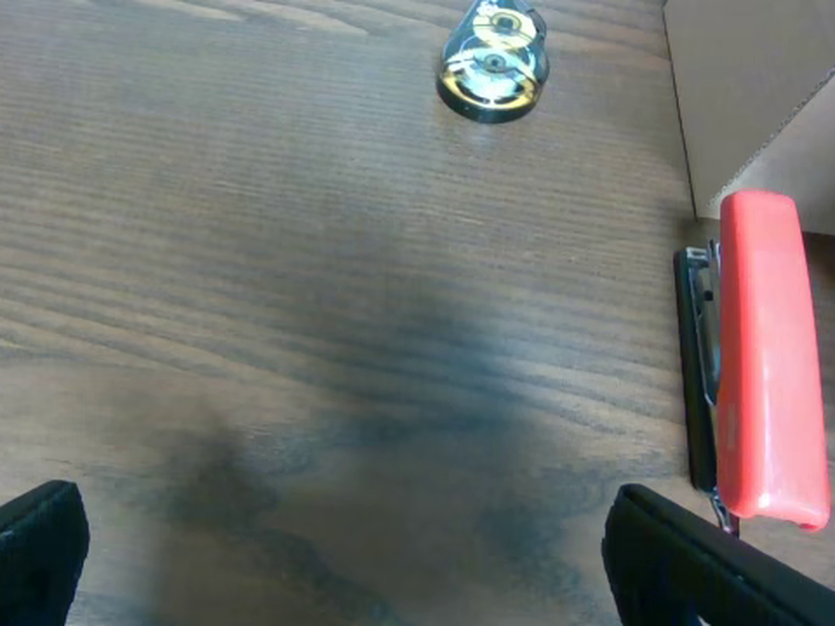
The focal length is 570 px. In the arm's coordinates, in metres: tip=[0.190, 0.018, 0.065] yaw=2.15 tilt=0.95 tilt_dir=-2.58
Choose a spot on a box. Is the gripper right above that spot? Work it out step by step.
Box: at (783, 61)
Spot straight below the gripper: (330, 556)
Offset right in the image ≈ 0.144 m
Offset up in the image ≈ 0.145 m
Image right, in the arm's axes = (cos(yaw), sin(yaw)) = (cos(2.15), sin(2.15)) = (-0.547, 0.837)
Image up, in the arm's axes = (-sin(yaw), cos(yaw)) = (-0.837, -0.547)
Move = offset right × image right + offset up × image up = 0.144 × (-0.547, 0.837) + 0.145 × (-0.837, -0.547) = (-0.200, 0.041) m
New position = tip + move = (0.190, 0.018) + (-0.200, 0.041) = (-0.010, 0.059) m
Length of the move = √((-0.200)² + 0.041²) = 0.204 m
Lined up (within 0.02 m)? 0.204 ≥ 0.02, so no
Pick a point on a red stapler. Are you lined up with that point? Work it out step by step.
Red stapler: at (745, 301)
Spot straight below the gripper: (330, 556)
Offset right in the image ≈ 0.119 m
Offset up in the image ≈ 0.067 m
Image right, in the arm's axes = (cos(yaw), sin(yaw)) = (cos(2.15), sin(2.15)) = (-0.547, 0.837)
Image up, in the arm's axes = (-sin(yaw), cos(yaw)) = (-0.837, -0.547)
Move = offset right × image right + offset up × image up = 0.119 × (-0.547, 0.837) + 0.067 × (-0.837, -0.547) = (-0.121, 0.063) m
New position = tip + move = (0.190, 0.018) + (-0.121, 0.063) = (0.069, 0.081) m
Length of the move = √((-0.121)² + 0.063²) = 0.136 m
Lined up (within 0.02 m)? 0.136 ≥ 0.02, so no
